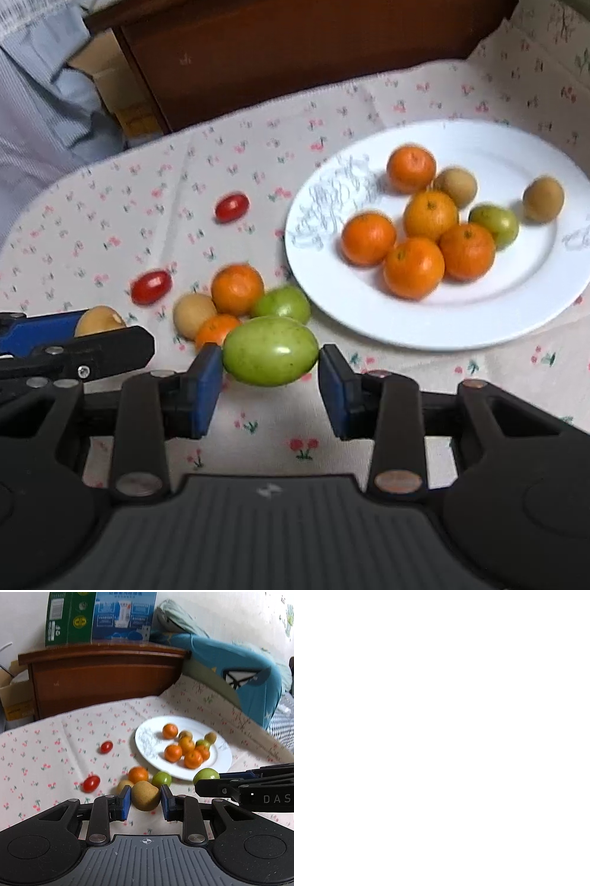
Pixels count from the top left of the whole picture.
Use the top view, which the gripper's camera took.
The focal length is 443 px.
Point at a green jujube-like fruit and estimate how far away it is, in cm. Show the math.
Position in the image: (271, 351)
Edge pixels: (267, 387), (273, 318)
Size in the image = sqrt((273 - 267)**2 + (387 - 318)**2) = 69 px
Actual size ~ 2.3 cm
Distance = focal length * actual size / size in the image = 443 * 2.3 / 69 = 14.8 cm
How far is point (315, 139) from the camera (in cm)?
38.3
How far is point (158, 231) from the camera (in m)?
0.360
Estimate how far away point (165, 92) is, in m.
0.506
